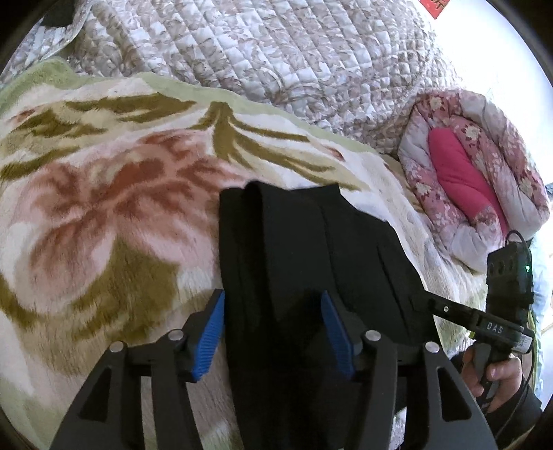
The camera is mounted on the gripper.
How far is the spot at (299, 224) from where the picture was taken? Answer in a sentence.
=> The distance between the lens and the spot at (299, 224) is 6in.
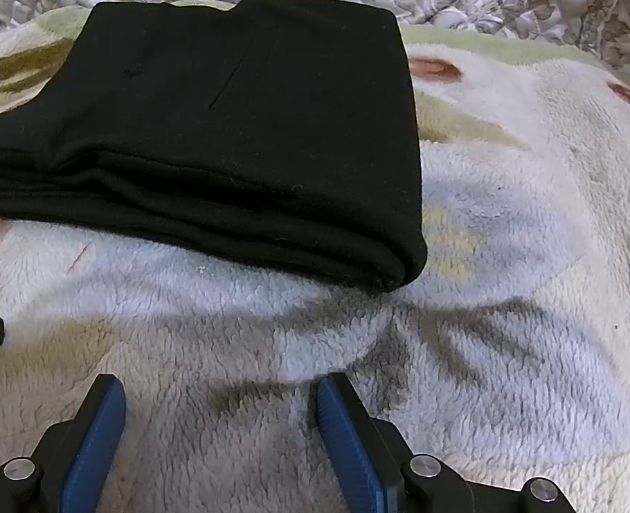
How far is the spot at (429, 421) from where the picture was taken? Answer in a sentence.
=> The distance between the lens and the spot at (429, 421) is 4in.
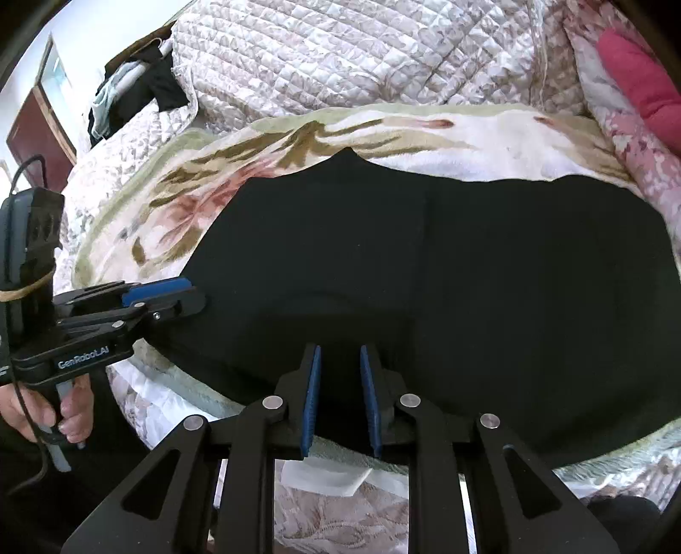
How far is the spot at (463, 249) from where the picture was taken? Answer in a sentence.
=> The distance between the lens and the spot at (463, 249) is 5in.
